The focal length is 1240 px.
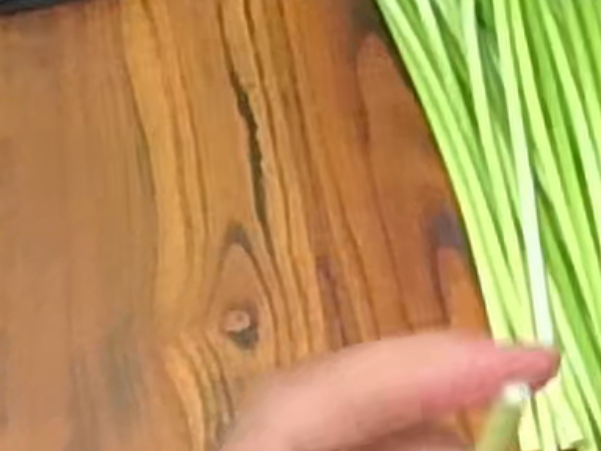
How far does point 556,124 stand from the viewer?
44.5 centimetres

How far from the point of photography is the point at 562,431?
400mm

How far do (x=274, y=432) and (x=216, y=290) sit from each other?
262 mm

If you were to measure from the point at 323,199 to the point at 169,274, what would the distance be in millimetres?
61

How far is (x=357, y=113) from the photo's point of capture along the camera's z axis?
490 millimetres

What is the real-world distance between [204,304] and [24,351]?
0.062 m

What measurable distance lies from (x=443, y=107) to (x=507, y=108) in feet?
0.092

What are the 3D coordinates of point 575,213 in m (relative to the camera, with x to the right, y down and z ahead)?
(0.096, -0.004, 0.428)

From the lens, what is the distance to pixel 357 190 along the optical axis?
471mm

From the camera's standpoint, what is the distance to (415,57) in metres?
0.488

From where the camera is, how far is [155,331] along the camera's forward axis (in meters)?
0.451

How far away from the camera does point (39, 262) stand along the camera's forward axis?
0.474m

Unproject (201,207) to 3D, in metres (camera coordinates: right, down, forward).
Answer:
(-0.035, -0.007, 0.476)

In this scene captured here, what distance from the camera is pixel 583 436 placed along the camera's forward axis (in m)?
0.398

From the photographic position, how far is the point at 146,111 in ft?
1.647

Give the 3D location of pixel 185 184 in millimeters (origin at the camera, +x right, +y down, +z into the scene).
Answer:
(-41, -16, 482)

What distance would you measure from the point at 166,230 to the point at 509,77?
0.452ft
